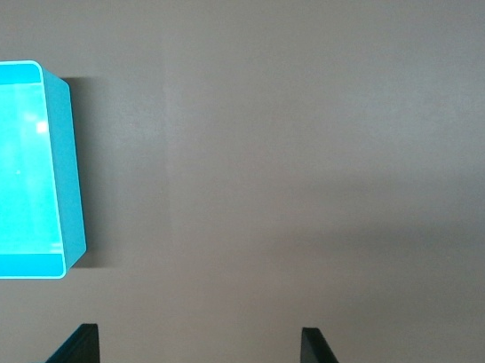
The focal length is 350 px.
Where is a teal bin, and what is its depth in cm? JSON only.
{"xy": [9, 217], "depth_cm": 62.4}
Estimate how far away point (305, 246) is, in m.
0.614
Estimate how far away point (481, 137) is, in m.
0.567
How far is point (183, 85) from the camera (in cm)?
56.7
